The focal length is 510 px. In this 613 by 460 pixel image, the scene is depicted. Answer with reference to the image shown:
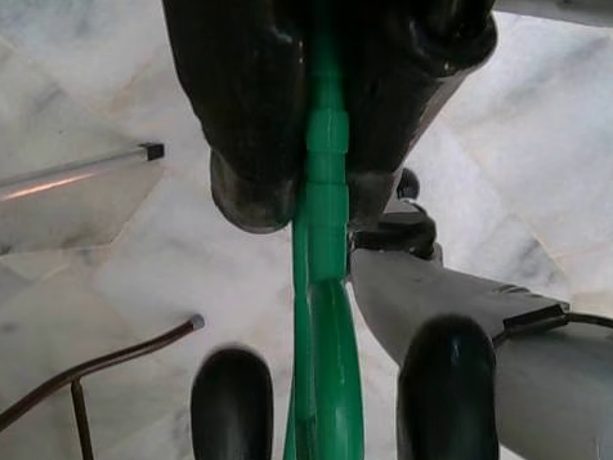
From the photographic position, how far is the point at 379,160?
0.073m

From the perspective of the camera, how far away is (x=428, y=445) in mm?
91

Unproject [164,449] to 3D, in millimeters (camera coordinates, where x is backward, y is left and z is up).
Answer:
(-984, 283, -436)

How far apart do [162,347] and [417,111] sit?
826 mm

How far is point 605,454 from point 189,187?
0.677m

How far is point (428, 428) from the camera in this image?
90mm

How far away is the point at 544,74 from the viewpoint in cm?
77.8

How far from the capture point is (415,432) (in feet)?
0.296

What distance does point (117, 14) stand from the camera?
0.718 m

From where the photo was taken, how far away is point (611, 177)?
0.859 metres

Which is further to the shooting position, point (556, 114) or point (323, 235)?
point (556, 114)

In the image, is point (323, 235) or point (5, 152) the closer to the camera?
point (323, 235)

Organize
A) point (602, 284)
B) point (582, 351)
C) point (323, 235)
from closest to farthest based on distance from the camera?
point (323, 235)
point (582, 351)
point (602, 284)

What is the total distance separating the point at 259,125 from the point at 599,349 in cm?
26.5

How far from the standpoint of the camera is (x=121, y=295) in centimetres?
86.6

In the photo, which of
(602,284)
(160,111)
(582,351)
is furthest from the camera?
(602,284)

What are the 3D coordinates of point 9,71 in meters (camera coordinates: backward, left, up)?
(-0.734, 0.438, 0.234)

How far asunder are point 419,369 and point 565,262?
934 millimetres

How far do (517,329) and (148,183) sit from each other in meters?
0.643

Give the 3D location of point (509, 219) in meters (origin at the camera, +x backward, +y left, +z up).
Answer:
(-0.866, -0.334, 0.017)

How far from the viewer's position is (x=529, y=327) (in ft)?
0.948

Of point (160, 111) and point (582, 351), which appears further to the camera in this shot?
point (160, 111)

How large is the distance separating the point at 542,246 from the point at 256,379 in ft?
2.967
